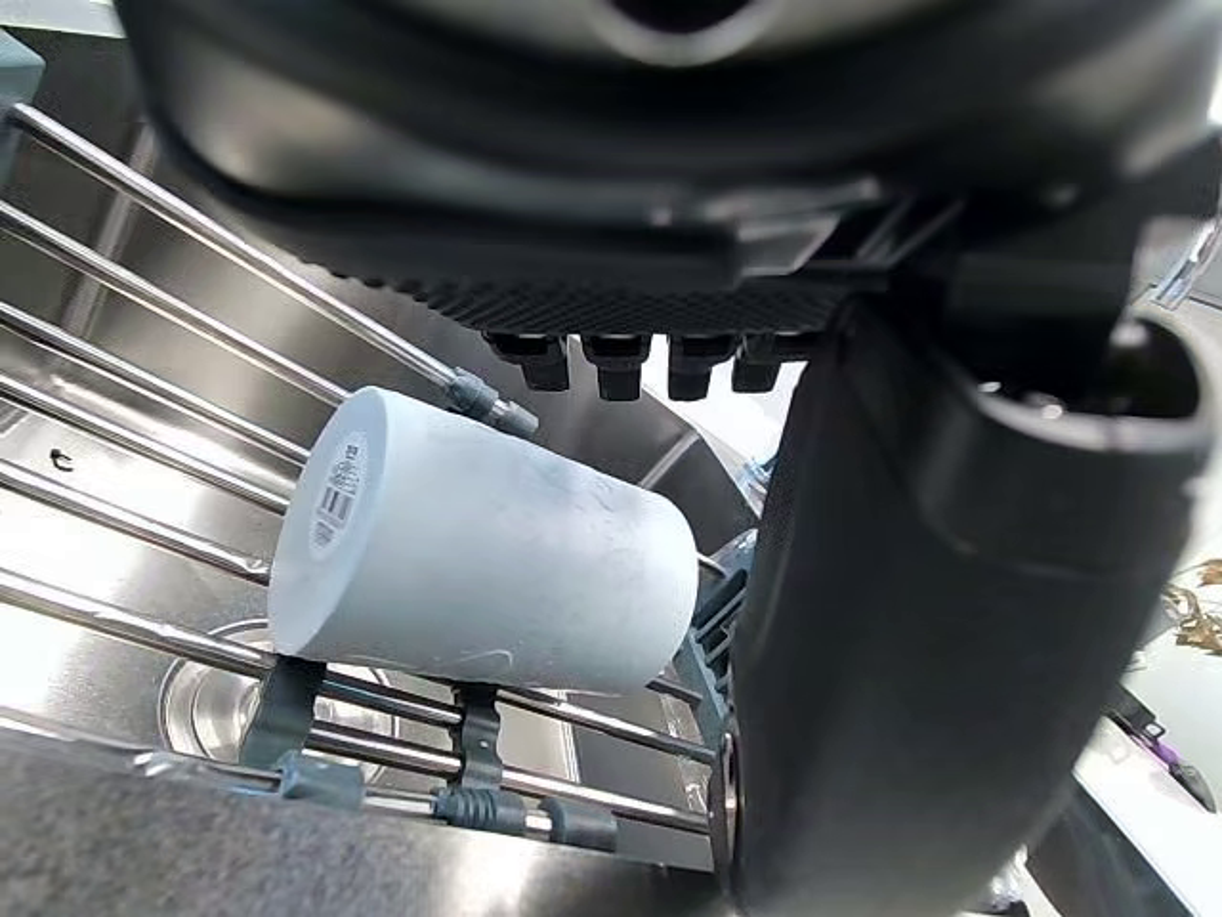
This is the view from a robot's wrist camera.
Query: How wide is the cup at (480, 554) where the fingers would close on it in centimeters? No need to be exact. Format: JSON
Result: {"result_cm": 7}
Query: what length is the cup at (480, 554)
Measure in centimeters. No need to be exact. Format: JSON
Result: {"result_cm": 12}
